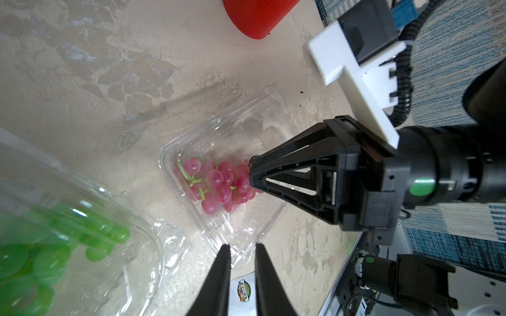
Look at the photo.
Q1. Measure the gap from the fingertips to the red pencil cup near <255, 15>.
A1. Roughly 0.315 meters.

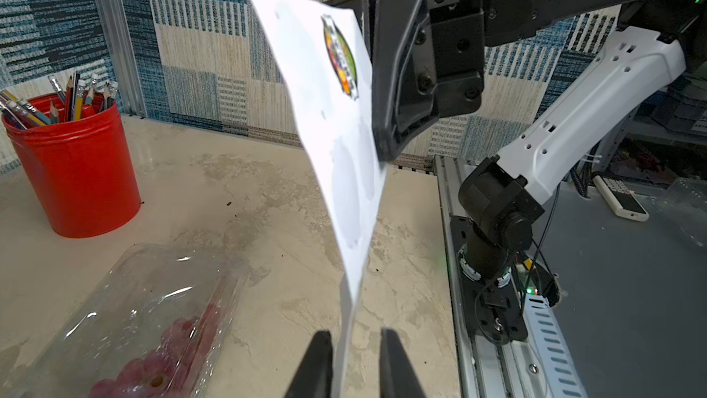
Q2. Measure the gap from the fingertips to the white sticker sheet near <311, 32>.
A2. Roughly 0.082 meters.

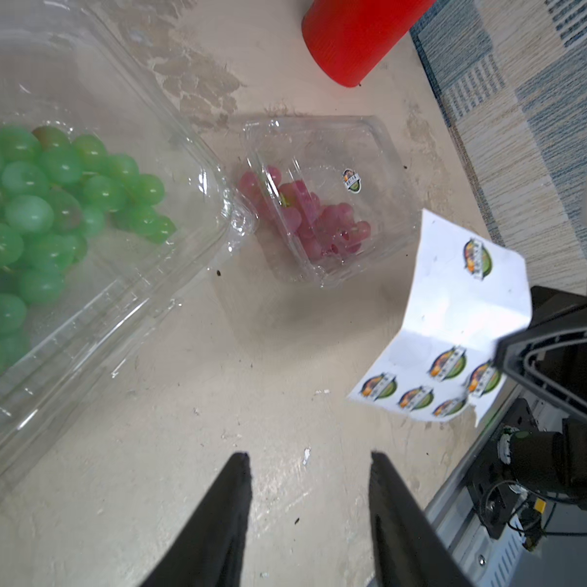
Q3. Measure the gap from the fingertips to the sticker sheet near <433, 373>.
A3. Roughly 0.105 meters.

